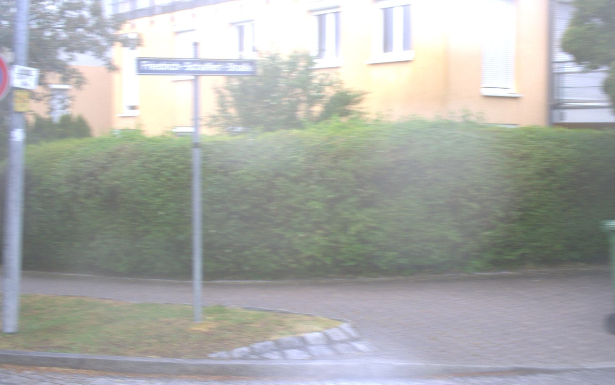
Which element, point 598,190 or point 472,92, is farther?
point 472,92

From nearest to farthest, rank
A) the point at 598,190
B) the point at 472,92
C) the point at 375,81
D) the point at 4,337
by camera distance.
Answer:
the point at 4,337, the point at 598,190, the point at 472,92, the point at 375,81

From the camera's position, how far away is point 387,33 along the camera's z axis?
2306 cm

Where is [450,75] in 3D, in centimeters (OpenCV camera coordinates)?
(280, -217, 2119)

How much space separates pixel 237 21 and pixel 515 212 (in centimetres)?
1430

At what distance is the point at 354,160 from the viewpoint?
1525 centimetres

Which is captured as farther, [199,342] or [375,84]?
[375,84]

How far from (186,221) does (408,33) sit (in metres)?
7.72

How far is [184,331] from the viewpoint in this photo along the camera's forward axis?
9483 millimetres

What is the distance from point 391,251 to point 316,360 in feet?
23.5

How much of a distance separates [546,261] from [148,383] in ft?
27.0

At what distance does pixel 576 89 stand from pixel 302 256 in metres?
9.73

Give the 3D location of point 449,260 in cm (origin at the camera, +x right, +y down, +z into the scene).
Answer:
(198, 98, 1506)

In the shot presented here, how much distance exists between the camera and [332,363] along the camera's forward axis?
832cm

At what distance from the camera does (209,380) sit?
8161 millimetres

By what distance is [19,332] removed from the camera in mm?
10264

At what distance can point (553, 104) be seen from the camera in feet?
74.2

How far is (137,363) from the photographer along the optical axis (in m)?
8.66

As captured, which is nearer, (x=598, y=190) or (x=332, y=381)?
(x=332, y=381)

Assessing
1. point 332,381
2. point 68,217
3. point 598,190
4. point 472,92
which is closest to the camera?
point 332,381

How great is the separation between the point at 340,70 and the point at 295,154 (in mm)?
8618

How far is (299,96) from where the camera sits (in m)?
20.2

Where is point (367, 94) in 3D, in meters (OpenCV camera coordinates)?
(1.32, -1.99, 23.36)
